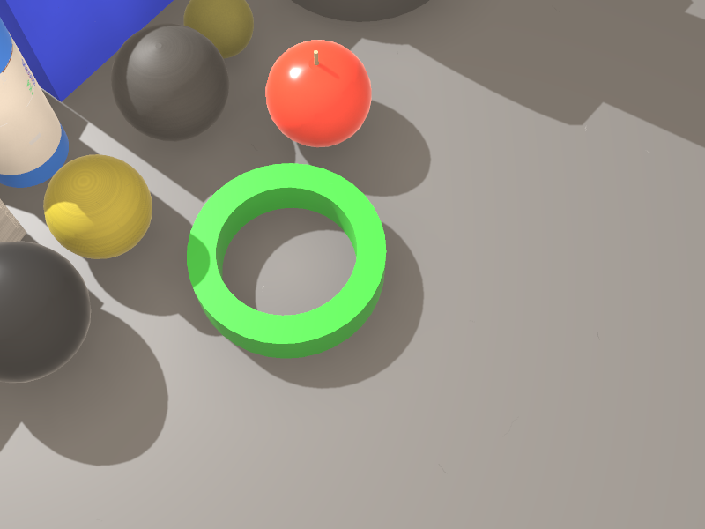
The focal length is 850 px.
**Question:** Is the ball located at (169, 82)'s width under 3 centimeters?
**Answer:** no

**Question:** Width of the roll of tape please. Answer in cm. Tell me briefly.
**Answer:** Approximately 10.6 centimeters.

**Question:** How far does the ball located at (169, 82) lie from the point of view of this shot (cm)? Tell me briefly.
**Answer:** The camera is 45.7 centimeters from the ball located at (169, 82).

